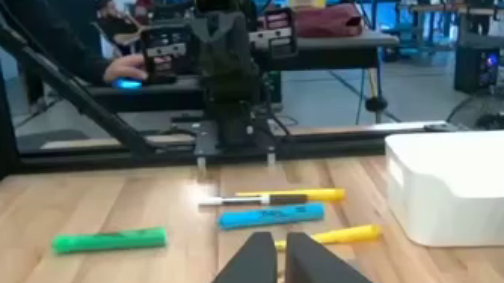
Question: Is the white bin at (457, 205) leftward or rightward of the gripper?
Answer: right

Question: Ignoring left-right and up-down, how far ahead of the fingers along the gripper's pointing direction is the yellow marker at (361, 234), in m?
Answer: approx. 0.355 m

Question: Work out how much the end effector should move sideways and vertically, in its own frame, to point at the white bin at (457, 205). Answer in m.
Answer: right: 0.201 m, then down: 0.138 m

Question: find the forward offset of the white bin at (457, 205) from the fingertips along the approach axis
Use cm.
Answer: approx. 32.6 cm

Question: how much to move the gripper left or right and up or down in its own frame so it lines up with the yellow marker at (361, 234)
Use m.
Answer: right: 0.120 m, then down: 0.184 m

